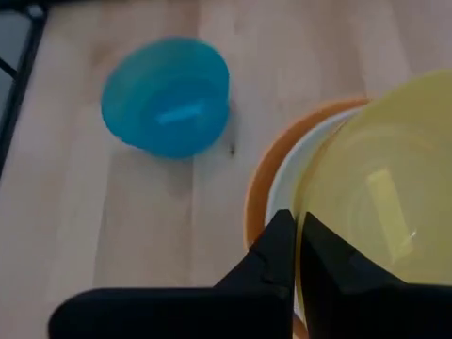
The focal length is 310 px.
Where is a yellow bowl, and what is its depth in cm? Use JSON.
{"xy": [437, 179], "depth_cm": 13.8}
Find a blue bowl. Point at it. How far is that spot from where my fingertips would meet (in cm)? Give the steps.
Where the fingertips would meet: at (288, 222), depth ≈ 10.9 cm
Blue bowl: at (166, 94), depth ≈ 32.8 cm
Ahead = object depth - fingertip depth = 32.8 - 10.9 = 21.9 cm
Right of the fingertips ≈ -11.0 cm
Down from the fingertips ≈ -10.0 cm
Total distance = √(ahead² + right² + down²) = √(21.9² + (-11.0)² + (-10.0)²) = 26.5 cm
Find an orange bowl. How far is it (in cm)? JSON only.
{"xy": [260, 184], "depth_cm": 20.2}
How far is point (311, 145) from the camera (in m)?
0.20
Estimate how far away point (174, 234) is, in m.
0.27
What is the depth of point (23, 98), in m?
0.36
